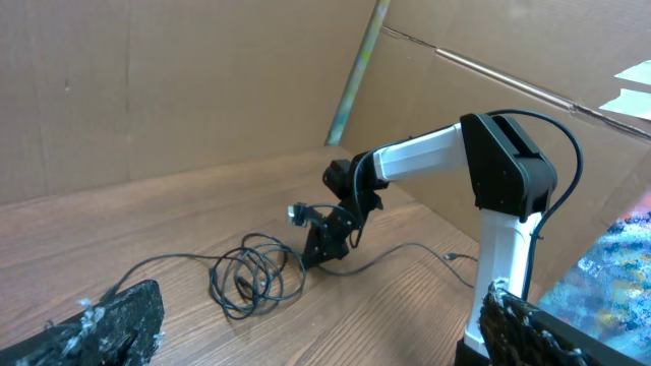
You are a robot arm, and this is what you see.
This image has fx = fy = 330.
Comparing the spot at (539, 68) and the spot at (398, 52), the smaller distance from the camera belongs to the spot at (539, 68).
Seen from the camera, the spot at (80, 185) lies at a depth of 69 cm.
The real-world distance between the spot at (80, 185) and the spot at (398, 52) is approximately 92 cm.
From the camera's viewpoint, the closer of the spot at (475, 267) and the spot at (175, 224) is the spot at (175, 224).
